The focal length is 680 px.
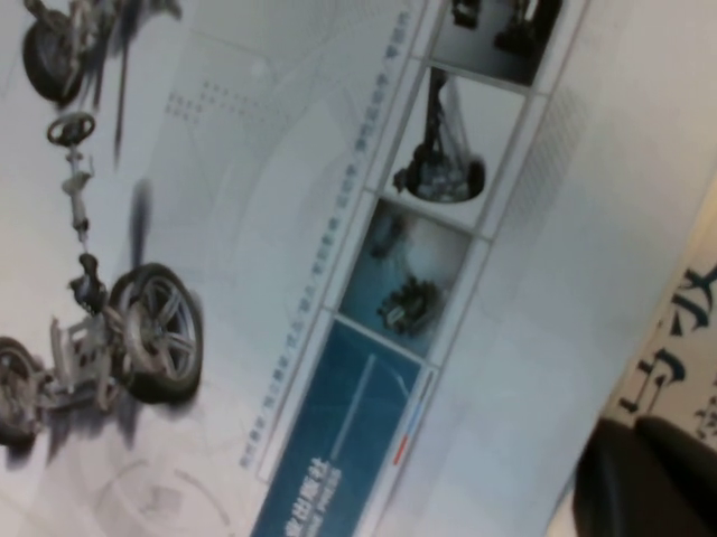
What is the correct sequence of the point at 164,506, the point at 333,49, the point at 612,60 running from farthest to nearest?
the point at 164,506 > the point at 333,49 > the point at 612,60

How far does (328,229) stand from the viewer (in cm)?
12.9

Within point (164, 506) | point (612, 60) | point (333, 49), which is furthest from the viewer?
point (164, 506)

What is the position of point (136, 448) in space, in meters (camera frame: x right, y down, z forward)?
(-0.049, 0.037, 0.152)

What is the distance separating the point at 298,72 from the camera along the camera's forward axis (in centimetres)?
13.2

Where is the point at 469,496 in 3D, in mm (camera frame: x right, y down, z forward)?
(20, 37, 118)

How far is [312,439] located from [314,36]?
7.7cm

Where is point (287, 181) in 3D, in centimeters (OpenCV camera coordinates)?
(-1.3, -2.0, 13.3)

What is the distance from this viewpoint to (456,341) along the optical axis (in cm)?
11.8

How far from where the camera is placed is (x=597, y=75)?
4.24 inches

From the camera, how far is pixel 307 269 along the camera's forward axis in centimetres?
13.2

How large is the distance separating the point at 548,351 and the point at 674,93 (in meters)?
0.044

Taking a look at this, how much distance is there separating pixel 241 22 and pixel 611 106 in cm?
7.4

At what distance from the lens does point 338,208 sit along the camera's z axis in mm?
128

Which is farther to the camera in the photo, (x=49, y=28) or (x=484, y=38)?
(x=49, y=28)

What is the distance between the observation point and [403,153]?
12.2cm

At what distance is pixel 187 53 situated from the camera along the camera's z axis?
0.472 feet

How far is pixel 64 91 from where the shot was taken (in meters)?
0.160

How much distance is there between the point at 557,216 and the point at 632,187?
12 millimetres

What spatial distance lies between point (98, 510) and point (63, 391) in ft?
0.095

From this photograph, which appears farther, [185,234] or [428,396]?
[185,234]

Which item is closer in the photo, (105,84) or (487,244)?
(487,244)
